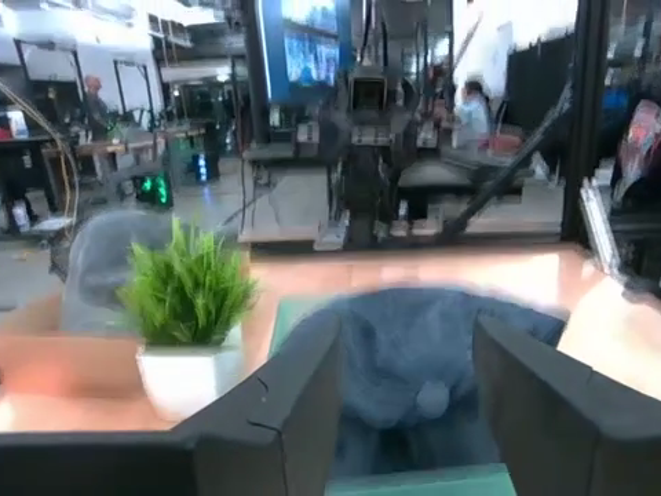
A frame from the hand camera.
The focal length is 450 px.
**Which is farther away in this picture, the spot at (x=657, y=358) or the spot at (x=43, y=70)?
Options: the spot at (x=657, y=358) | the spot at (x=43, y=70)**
the spot at (x=43, y=70)

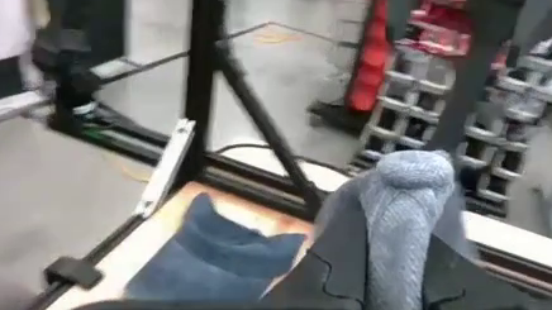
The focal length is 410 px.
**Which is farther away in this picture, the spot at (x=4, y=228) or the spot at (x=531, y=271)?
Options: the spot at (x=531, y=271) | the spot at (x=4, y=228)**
the spot at (x=4, y=228)

